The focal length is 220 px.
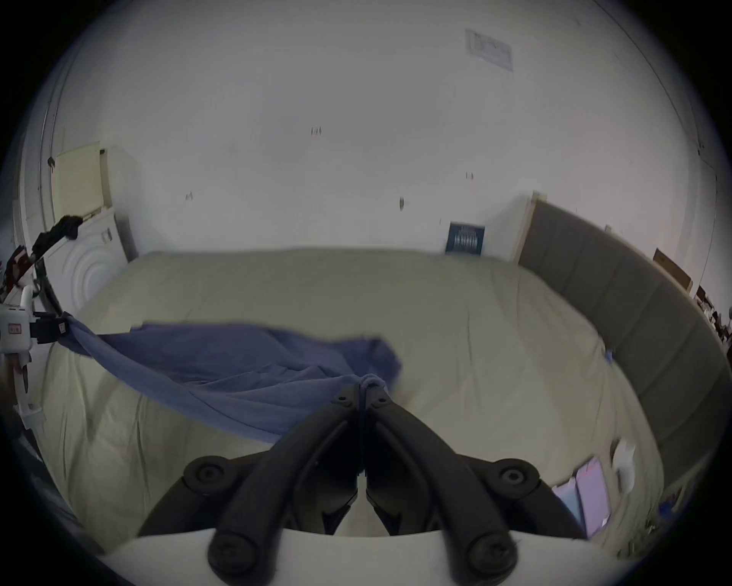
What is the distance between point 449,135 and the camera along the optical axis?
2.112 feet

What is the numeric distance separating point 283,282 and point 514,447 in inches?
26.14

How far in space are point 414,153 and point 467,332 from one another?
2.169ft

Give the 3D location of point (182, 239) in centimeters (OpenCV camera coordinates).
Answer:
(-95.0, -27.8, 83.7)

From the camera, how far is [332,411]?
0.081m

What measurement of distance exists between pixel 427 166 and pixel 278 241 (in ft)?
2.268

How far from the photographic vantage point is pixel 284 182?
0.741 meters

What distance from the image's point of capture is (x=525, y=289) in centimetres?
60.7

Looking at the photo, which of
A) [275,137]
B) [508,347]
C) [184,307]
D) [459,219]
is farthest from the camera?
[459,219]

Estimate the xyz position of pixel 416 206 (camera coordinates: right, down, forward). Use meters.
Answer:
(0.203, -0.349, 0.813)

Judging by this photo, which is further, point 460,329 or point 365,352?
point 460,329

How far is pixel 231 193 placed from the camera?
74.6 centimetres

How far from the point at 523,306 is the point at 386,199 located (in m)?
0.619

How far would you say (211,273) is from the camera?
0.633 m

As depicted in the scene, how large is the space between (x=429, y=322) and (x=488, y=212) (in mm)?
663

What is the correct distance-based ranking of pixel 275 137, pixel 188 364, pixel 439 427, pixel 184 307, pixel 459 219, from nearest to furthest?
pixel 439 427 → pixel 188 364 → pixel 184 307 → pixel 275 137 → pixel 459 219

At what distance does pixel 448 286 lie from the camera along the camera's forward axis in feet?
2.024

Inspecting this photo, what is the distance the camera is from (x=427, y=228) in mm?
863

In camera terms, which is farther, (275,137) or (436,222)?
(436,222)

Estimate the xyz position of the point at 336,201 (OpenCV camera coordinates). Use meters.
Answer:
(-0.115, -0.360, 0.796)

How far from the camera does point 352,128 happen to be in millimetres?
641

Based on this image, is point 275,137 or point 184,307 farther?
point 275,137

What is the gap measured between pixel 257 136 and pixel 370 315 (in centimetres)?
80.2
